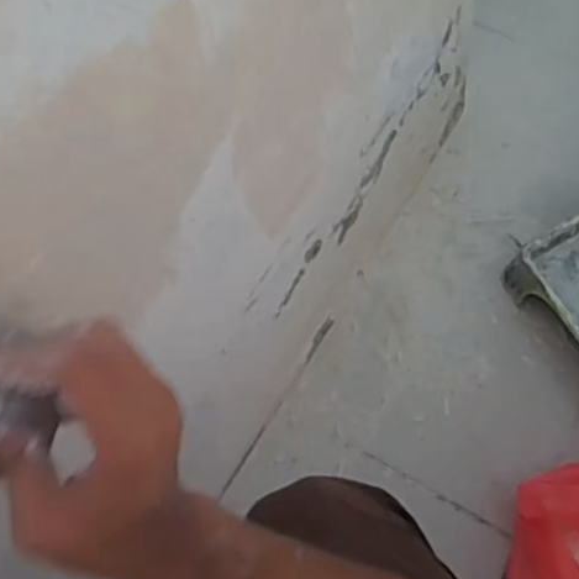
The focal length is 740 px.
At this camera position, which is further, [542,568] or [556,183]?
[556,183]

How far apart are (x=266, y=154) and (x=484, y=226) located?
17.26 inches

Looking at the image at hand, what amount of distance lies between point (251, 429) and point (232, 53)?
489mm

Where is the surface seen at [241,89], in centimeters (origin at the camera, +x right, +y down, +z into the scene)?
(-3.0, -12.8, 47.6)

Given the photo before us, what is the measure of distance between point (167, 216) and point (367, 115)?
0.287 m

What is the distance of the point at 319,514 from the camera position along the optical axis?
1.950 ft

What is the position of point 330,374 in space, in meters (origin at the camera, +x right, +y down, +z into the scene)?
(0.050, 0.098, 0.873)

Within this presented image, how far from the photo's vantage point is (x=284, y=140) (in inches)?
22.32

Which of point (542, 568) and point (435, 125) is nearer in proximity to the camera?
point (542, 568)

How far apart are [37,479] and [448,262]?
0.629m

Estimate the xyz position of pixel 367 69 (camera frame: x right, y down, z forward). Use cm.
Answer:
(6.8, -19.1, 63.3)

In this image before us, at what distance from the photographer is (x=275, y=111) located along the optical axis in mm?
526

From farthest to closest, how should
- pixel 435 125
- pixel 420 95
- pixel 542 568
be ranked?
1. pixel 435 125
2. pixel 420 95
3. pixel 542 568

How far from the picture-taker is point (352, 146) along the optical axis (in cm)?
70.6

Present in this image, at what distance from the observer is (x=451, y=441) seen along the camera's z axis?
2.660 ft

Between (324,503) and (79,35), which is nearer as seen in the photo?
(79,35)

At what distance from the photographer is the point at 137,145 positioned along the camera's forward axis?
41.5cm

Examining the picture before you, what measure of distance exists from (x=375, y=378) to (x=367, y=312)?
0.258ft

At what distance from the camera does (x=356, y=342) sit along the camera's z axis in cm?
87.3

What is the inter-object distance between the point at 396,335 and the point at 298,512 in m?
0.313

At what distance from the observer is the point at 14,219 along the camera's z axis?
1.196ft

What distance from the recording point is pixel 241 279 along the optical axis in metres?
0.635

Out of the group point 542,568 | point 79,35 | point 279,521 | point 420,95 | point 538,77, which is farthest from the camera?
point 538,77
